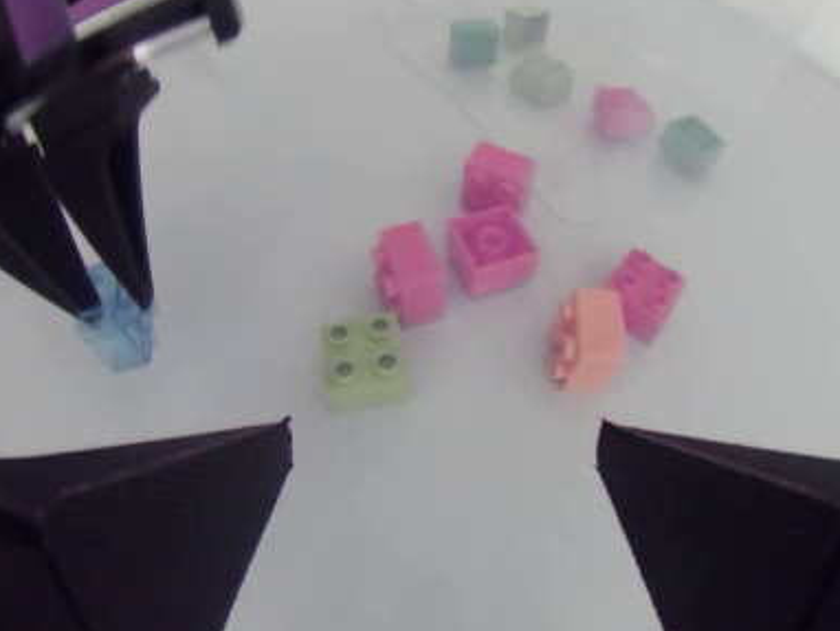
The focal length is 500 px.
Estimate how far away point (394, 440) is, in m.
0.190
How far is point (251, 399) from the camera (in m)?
0.195
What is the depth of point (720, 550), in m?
0.057
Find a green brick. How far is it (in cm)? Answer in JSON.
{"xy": [370, 359], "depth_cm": 18.6}
